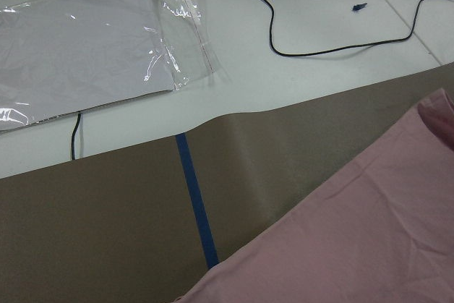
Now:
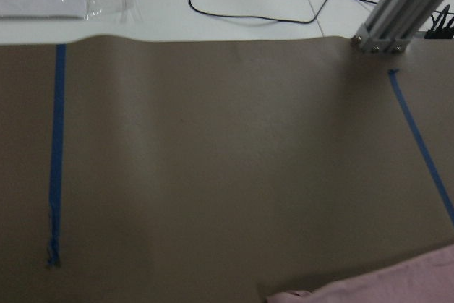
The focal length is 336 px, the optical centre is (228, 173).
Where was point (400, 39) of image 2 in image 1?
out of view
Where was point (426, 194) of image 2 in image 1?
out of view
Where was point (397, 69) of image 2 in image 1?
out of view
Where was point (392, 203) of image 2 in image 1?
out of view
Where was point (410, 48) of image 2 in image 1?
out of view
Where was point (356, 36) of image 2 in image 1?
out of view
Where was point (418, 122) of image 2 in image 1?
out of view
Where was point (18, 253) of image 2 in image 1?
out of view
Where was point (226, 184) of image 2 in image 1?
out of view
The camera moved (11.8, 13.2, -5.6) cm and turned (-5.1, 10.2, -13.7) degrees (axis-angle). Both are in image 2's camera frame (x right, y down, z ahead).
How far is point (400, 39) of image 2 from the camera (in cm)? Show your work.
Same point in image 1: out of view, so can't triangulate
Estimated depth ≈ 47.5 cm
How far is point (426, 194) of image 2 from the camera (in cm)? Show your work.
Same point in image 1: out of view, so can't triangulate
Estimated depth ≈ 38.4 cm
